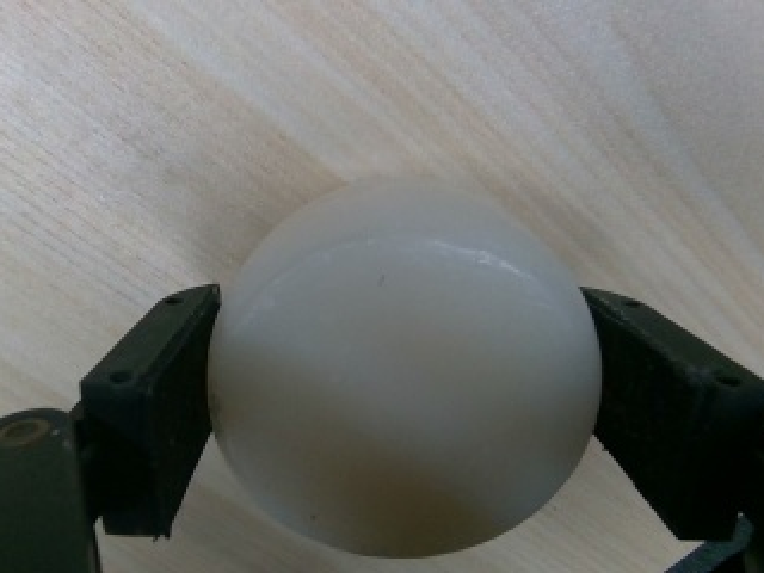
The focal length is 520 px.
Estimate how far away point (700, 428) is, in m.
0.066
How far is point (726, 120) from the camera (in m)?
0.100
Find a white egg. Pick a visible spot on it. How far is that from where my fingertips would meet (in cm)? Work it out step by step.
Where the fingertips would meet: at (388, 316), depth ~ 11.2 cm
White egg: at (407, 361), depth ~ 7.2 cm
Forward = object depth - fingertip depth = 7.2 - 11.2 = -4.0 cm
Right of the fingertips ~ -0.1 cm
Down from the fingertips ~ 0.4 cm
Straight-line distance = sqrt(forward**2 + right**2 + down**2) = sqrt((-4.0)**2 + (-0.1)**2 + 0.4**2) = 4.0 cm
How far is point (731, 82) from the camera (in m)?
0.098
